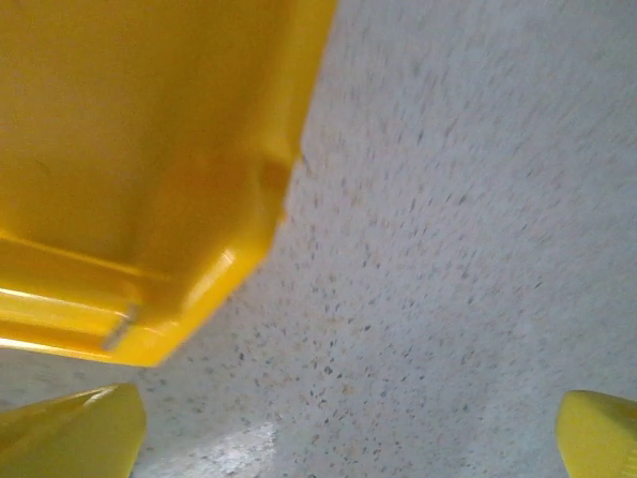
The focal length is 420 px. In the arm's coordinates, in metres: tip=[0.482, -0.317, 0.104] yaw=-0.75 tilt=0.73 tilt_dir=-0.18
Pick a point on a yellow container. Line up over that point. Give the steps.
Yellow container: at (139, 162)
Where the gripper would land: (216, 327)
Offset right in the image ≈ -0.025 m
Offset up in the image ≈ 0.061 m
Image right, in the arm's axes = (cos(yaw), sin(yaw)) = (cos(-0.75), sin(-0.75)) = (0.732, -0.682)
Image up, in the arm's axes = (-sin(yaw), cos(yaw)) = (0.682, 0.732)
Move = offset right * image right + offset up * image up = -0.025 * (0.732, -0.682) + 0.061 * (0.682, 0.732) = (0.023, 0.062) m
Target = tip + move = (0.482, -0.317) + (0.023, 0.062) = (0.505, -0.255) m
Length of the move = sqrt(0.023^2 + 0.062^2) = 0.066 m
Lined up to begin with (within 0.02 m)? 0.066 >= 0.02, so no
